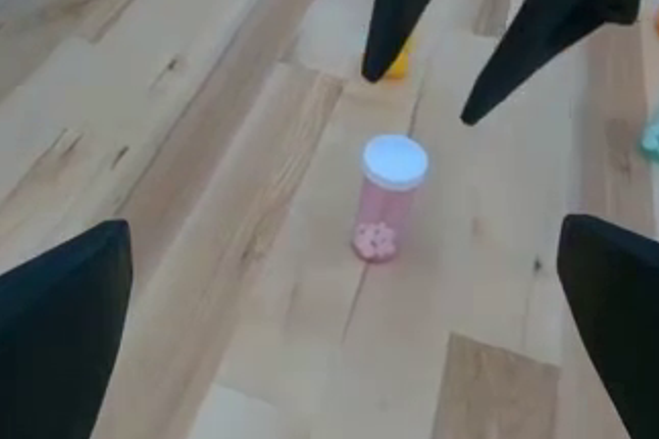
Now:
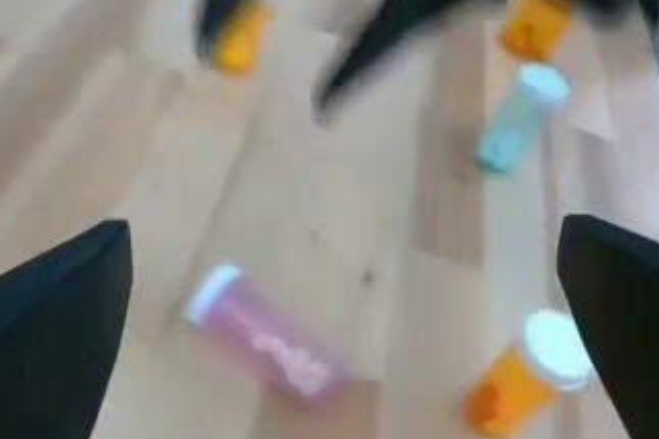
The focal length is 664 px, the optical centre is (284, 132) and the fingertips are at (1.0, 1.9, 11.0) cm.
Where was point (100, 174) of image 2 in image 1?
[277, 176]
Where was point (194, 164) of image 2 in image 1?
[360, 164]
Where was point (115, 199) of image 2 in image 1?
[291, 198]
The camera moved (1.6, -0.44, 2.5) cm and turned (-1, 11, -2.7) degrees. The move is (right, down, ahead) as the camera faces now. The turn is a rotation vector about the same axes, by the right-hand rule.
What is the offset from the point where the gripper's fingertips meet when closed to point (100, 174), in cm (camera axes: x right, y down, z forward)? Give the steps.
Match in image 1: (277, 176)
Lens distortion: small
Without the rotation = (277, 176) rotated by (1, -11, 2.7) degrees = (146, 162)
Parallax in x = 146 - 100 = 46 px
Pixels from centre = 146 - 284 = -138 px
Depth = (focal length * move right - pixels from centre * move ahead) / parallax = (664 * 1.6 - (-138) * 2.5) / 46 = (1062.4 - (-345)) / 46 = 1407.4 / 46 = 30.6 cm
Right of the camera = (x - centre x) * depth / focal length = (100 - 284) * 30.6 / 664 = -8.5 cm
Down from the camera = (y - centre y) * depth / focal length = (174 - 132) * 30.6 / 664 = 1.9 cm
From the fingertips = (right, down, depth) - fingertips = (-8.5, 1.9, 30.6) - (1.0, 1.9, 11.0) = (-9.5, 0.0, 19.6) cm
Would the fingertips close on that exact spot? no
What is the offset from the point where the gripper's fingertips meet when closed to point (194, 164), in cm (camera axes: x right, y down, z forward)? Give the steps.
Match in image 1: (360, 164)
Lens distortion: small
Without the rotation = (360, 164) rotated by (1, -11, 2.7) degrees = (231, 153)
Parallax in x = 231 - 194 = 37 px
Pixels from centre = 231 - 284 = -53 px
Depth = (focal length * move right - pixels from centre * move ahead) / parallax = (664 * 1.6 - (-53) * 2.5) / 37 = (1062.4 - (-132.5)) / 37 = 1194.9 / 37 = 32.3 cm
Right of the camera = (x - centre x) * depth / focal length = (194 - 284) * 32.3 / 664 = -4.4 cm
Down from the camera = (y - centre y) * depth / focal length = (164 - 132) * 32.3 / 664 = 1.6 cm
From the fingertips = (right, down, depth) - fingertips = (-4.4, 1.6, 32.3) - (1.0, 1.9, 11.0) = (-5.4, -0.3, 21.3) cm
Would the fingertips close on that exact spot? no
